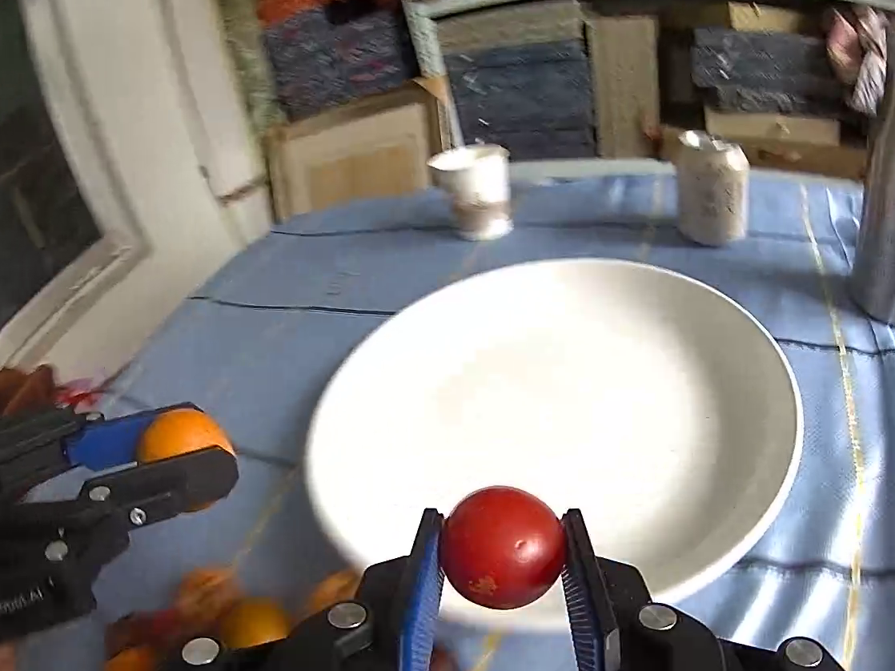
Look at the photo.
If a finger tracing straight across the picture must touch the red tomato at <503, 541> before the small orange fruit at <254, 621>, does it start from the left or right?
right
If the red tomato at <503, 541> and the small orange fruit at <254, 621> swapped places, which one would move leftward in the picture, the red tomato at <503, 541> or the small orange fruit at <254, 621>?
the red tomato
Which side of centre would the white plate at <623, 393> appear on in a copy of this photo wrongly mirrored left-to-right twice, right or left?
right
